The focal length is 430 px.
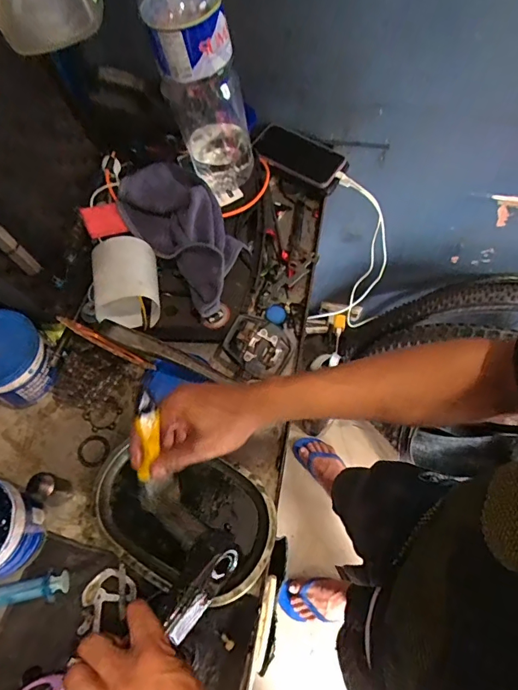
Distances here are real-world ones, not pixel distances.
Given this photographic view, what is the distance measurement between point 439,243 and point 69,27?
888mm

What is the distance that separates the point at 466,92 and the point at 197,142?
15.60 inches

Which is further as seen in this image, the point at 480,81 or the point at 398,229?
the point at 398,229

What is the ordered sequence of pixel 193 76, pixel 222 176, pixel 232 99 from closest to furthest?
pixel 193 76
pixel 232 99
pixel 222 176

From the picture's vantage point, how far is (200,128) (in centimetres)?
66.9

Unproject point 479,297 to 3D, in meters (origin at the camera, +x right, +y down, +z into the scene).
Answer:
(0.496, -0.106, 0.975)

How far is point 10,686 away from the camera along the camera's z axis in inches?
18.15

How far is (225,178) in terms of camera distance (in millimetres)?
671

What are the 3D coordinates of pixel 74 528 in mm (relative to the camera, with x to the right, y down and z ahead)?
(-223, 222, 525)

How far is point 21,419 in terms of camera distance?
586 millimetres

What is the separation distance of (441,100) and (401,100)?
0.058 meters

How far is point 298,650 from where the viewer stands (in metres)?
1.140

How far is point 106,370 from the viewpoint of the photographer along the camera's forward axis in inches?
23.88

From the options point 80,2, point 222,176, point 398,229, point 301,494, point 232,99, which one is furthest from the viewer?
point 301,494

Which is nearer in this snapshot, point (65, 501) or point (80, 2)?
point (80, 2)

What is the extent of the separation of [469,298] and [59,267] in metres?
0.845

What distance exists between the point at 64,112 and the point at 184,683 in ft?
2.372

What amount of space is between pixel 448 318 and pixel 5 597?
0.964 m

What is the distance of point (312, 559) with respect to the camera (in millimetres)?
1226

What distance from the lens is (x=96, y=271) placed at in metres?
0.555

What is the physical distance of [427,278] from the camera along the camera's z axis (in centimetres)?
107.5

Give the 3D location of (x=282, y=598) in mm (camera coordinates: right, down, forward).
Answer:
(66, 703, 1201)

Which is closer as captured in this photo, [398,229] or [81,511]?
[81,511]
